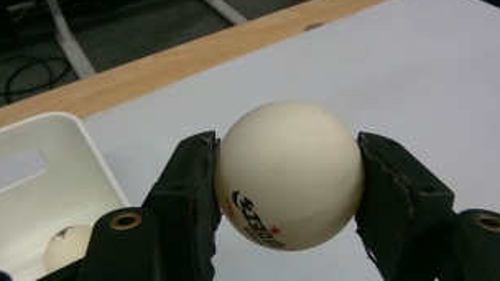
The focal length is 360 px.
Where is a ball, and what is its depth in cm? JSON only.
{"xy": [291, 175], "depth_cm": 8.4}
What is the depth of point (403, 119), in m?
0.373
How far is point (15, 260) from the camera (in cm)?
25.4
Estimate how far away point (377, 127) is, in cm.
36.3
